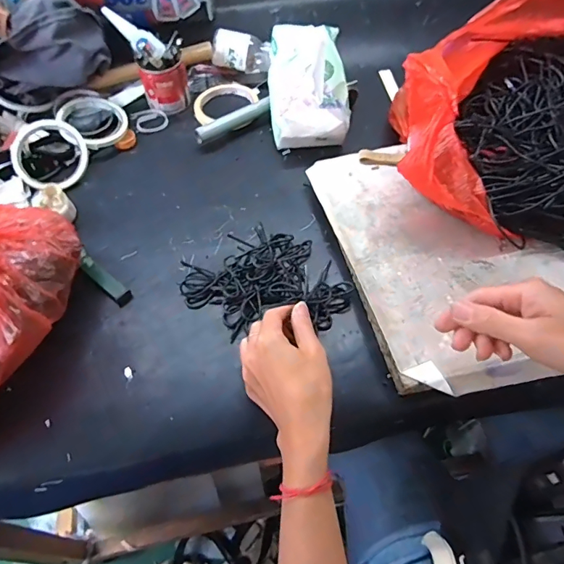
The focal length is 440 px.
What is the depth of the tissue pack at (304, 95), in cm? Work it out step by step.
Endpoints: (302, 25), (313, 147)
Actual size: about 16.2 cm
Apparent size = sqrt((313 - 302)^2 + (147 - 25)^2) = 122 px
Distance = focal length * actual size / apparent size = 440 * 16.2 / 122 = 58.4 cm
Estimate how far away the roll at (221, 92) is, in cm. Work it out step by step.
Endpoints: (194, 100), (258, 100)
Actual size: about 9.5 cm
Apparent size = 258 - 194 = 64 px
Distance = focal length * actual size / apparent size = 440 * 9.5 / 64 = 65.3 cm
